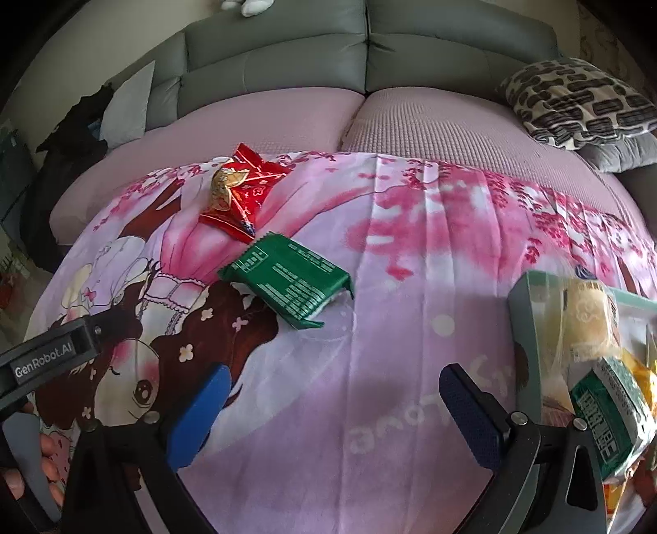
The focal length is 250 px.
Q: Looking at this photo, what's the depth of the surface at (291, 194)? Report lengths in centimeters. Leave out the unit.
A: 22.2
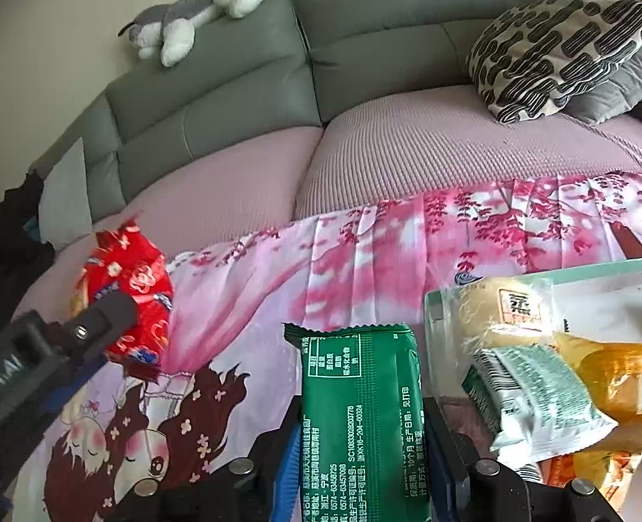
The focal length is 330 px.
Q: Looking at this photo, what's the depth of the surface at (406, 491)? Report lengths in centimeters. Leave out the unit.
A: 7.4
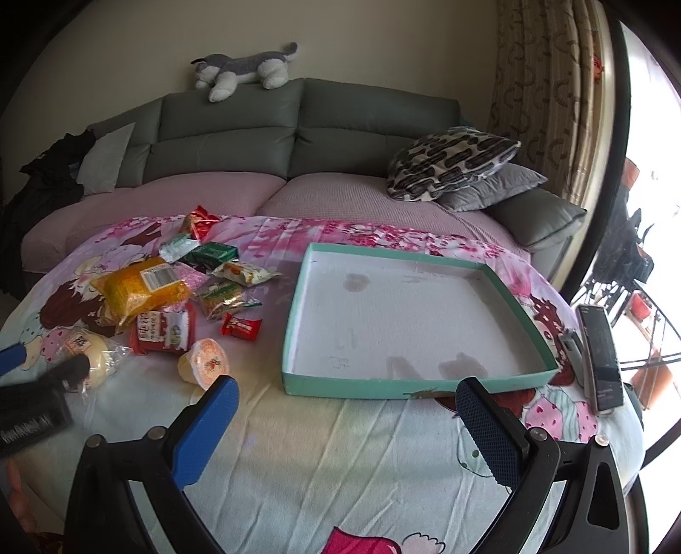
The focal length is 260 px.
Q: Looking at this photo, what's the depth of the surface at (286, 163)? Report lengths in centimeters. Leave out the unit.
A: 100.1
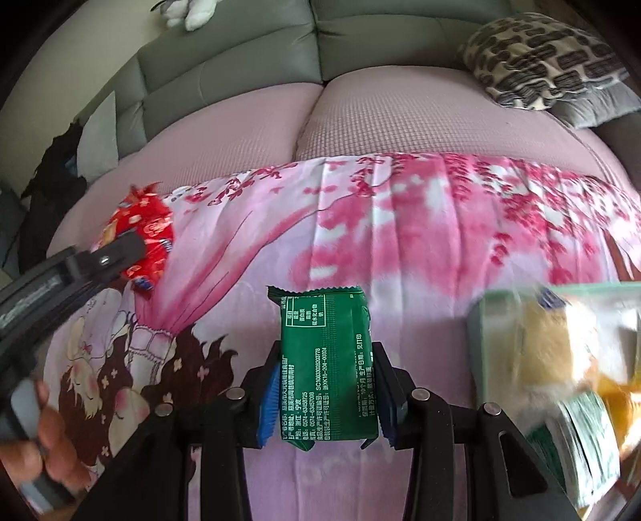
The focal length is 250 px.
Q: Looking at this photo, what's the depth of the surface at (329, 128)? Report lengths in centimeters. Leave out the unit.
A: 31.5
